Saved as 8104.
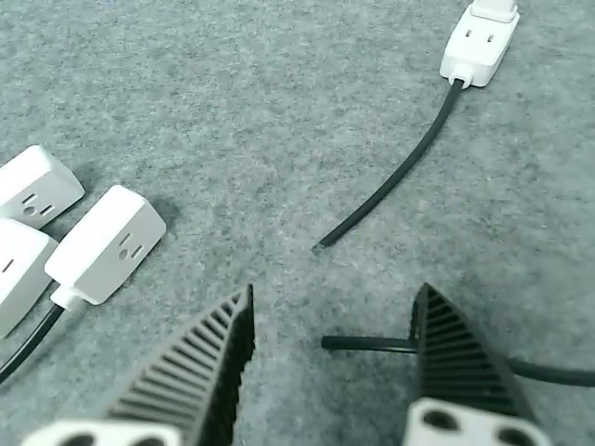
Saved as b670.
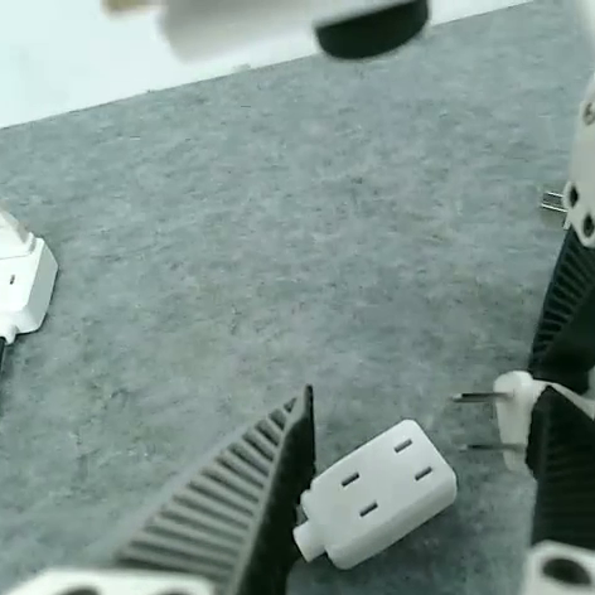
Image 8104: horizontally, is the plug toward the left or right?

Left

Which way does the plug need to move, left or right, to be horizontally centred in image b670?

Left

